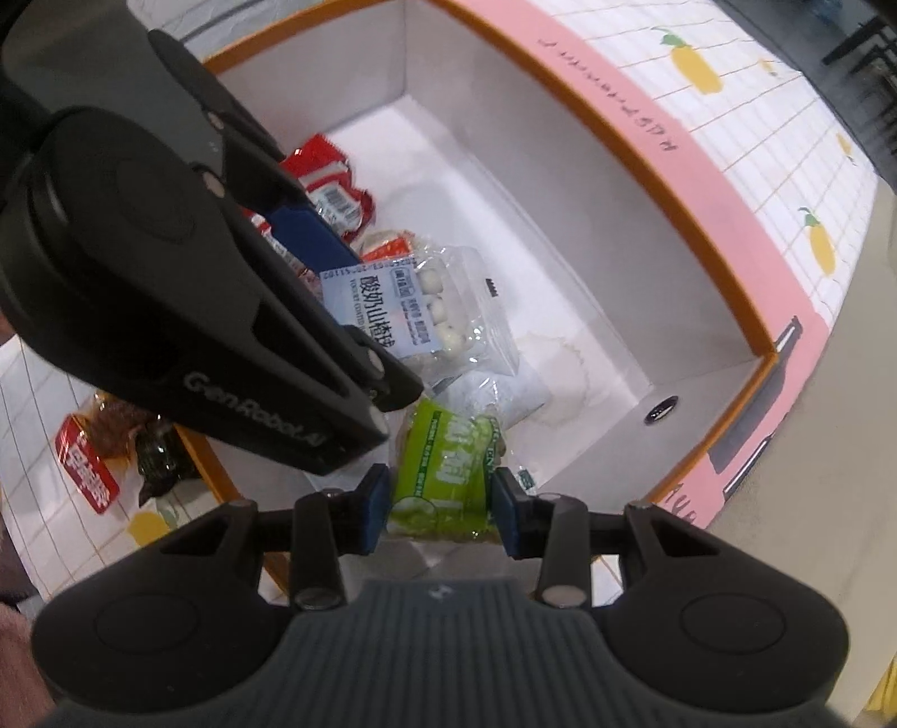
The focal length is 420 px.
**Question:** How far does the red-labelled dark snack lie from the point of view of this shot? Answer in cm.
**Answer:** ~19.9 cm

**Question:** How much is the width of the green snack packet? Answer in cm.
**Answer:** ~2.8 cm

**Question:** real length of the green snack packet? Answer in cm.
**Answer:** ~4.3 cm

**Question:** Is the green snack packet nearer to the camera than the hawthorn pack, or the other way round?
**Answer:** the green snack packet

